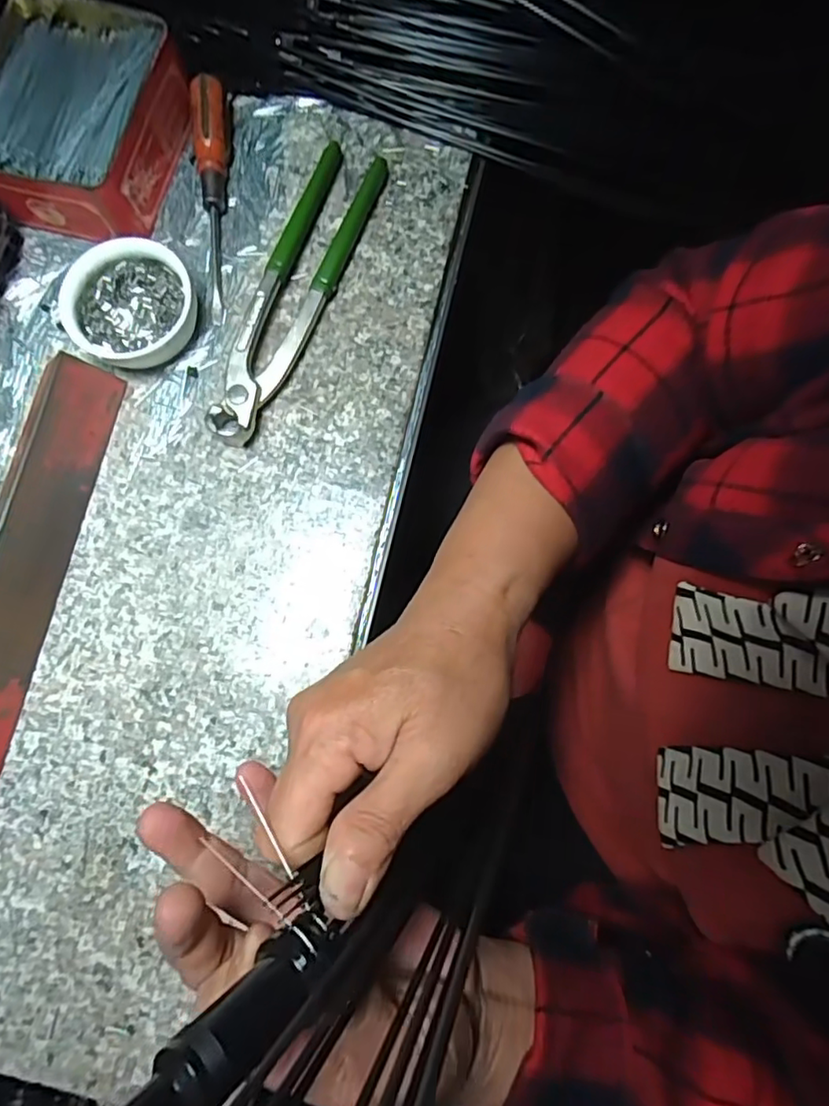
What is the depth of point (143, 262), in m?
0.326
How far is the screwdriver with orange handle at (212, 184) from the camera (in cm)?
35.5
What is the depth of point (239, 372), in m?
0.340
